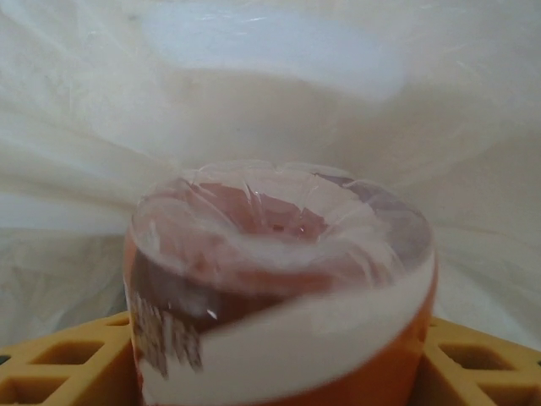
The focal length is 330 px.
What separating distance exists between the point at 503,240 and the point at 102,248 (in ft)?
0.712

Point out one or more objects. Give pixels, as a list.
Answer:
- bottle (279,279)

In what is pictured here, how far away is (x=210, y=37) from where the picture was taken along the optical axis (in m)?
0.111

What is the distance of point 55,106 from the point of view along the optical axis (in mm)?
123

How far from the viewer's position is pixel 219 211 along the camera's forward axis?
0.266 ft

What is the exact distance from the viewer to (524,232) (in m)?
0.101

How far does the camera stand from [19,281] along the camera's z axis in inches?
6.96

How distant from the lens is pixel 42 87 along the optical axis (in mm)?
115

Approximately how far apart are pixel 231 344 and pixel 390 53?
3.41 inches

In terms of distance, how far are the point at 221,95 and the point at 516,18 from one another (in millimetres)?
98

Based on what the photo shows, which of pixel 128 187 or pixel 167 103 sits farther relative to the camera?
pixel 128 187

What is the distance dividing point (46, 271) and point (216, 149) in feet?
0.406

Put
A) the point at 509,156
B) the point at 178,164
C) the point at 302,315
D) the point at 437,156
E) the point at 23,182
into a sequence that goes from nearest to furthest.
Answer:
the point at 302,315, the point at 509,156, the point at 437,156, the point at 23,182, the point at 178,164

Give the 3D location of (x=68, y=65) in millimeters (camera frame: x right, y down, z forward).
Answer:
(-68, -46, 112)

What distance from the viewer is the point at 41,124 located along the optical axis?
126 mm

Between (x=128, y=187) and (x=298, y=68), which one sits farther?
(x=128, y=187)

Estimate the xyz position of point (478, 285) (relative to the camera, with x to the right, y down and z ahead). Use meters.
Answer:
(0.083, 0.034, 0.131)

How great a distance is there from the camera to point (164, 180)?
0.620 ft
